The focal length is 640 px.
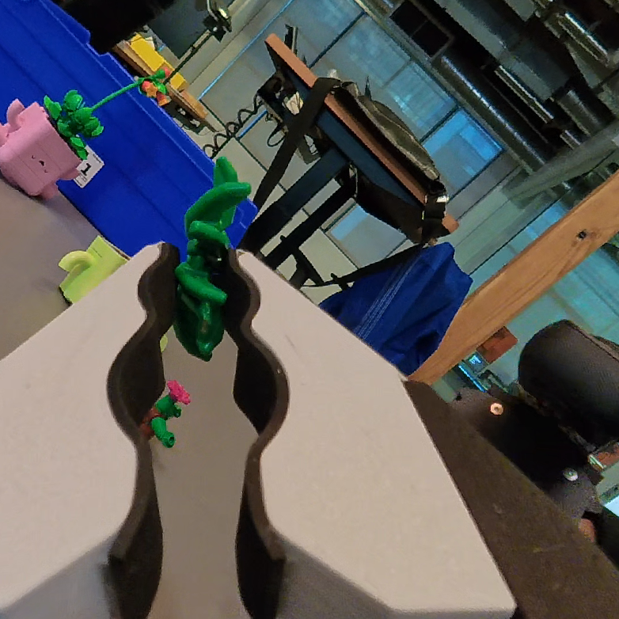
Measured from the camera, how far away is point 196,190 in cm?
52.1

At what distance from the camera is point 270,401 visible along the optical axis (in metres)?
0.098

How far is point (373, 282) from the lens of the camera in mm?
2181

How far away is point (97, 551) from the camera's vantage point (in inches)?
2.60

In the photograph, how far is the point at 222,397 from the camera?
47.9 cm

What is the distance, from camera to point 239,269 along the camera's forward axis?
123 millimetres

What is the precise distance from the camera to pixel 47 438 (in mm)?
79

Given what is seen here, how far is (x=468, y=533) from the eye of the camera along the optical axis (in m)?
0.075
